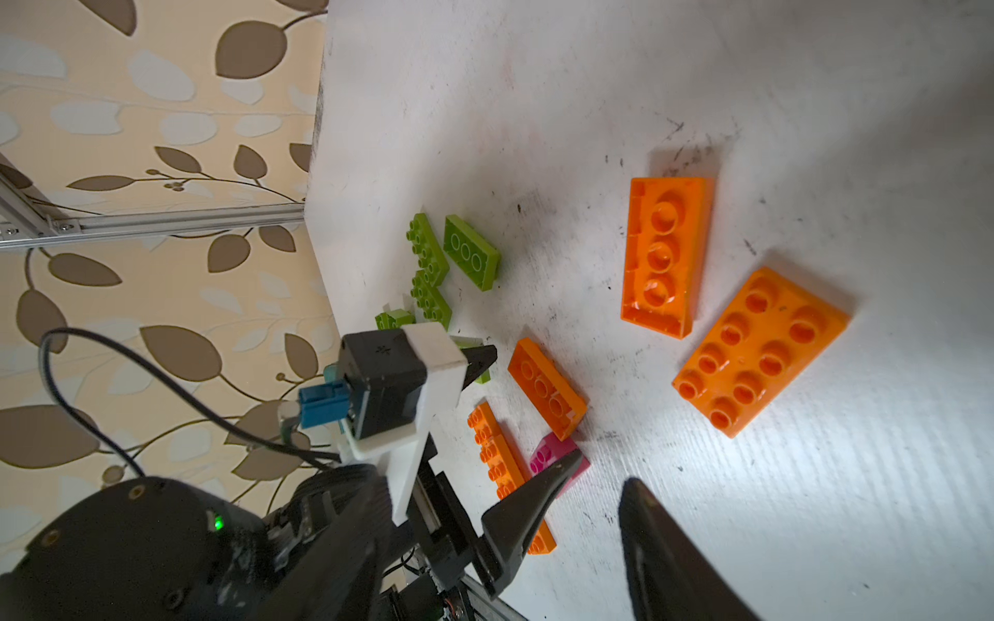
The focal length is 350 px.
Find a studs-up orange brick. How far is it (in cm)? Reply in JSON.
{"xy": [778, 326], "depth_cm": 12.7}
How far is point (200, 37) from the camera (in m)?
0.437
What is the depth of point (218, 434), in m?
0.735
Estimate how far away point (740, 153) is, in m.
0.133
